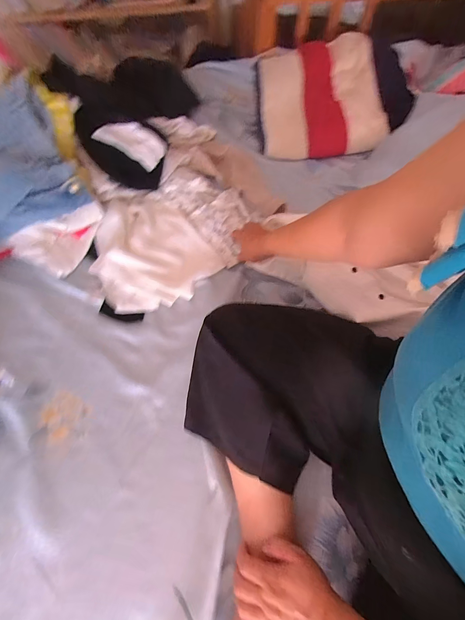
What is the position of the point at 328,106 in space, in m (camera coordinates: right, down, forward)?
(0.261, -0.553, 0.781)

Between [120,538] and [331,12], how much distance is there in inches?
63.93

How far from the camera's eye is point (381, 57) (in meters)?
0.836

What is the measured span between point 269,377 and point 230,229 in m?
0.410

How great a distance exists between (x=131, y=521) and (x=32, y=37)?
1.836 meters

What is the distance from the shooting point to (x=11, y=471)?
1.611 feet

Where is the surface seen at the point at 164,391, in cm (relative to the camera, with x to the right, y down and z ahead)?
(-12.8, 15.4, 54.4)

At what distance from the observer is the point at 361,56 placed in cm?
79.9

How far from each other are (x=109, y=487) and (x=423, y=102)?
44.70 inches

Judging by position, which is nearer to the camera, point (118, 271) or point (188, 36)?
point (118, 271)

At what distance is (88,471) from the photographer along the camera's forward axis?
0.496m

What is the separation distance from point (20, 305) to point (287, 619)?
2.307 ft

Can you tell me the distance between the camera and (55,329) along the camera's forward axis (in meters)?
0.601

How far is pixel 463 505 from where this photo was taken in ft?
0.636

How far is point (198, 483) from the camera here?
1.561 feet

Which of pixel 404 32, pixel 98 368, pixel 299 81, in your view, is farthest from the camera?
pixel 404 32

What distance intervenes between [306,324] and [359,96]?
2.330 feet

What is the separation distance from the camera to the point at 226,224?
689 mm

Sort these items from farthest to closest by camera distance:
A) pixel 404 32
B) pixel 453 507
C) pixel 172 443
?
pixel 404 32 > pixel 172 443 > pixel 453 507

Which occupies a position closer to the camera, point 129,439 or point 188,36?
point 129,439

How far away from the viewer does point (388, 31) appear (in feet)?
3.332

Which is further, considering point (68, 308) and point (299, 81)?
point (299, 81)

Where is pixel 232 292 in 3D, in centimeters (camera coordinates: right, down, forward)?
(0.0, -3.8, 63.2)
